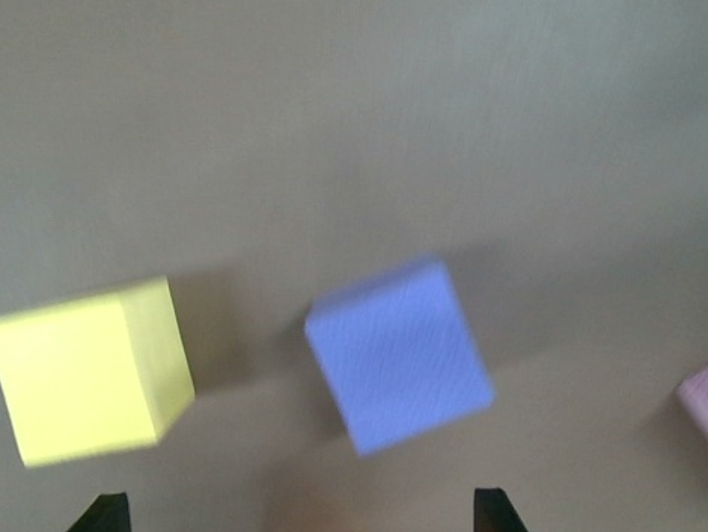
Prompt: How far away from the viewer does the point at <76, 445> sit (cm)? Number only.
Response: 22.7

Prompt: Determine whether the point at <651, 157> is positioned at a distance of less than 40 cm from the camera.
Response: Yes.

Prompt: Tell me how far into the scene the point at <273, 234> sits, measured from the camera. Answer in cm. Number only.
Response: 29.0

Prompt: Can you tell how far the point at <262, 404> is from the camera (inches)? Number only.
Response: 11.8

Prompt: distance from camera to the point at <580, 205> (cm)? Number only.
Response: 28.7

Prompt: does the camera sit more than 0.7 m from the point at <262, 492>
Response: No.

